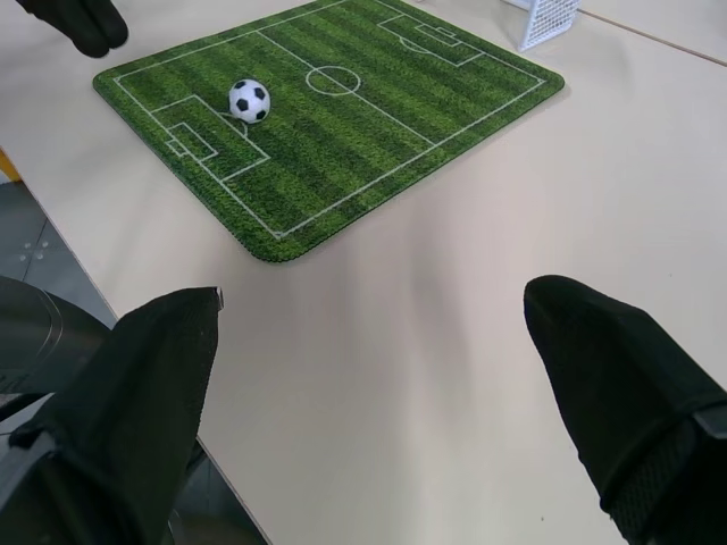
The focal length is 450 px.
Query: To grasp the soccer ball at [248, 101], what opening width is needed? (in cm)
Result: 2.3 centimetres
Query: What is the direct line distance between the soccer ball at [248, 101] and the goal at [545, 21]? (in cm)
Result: 23.0 centimetres
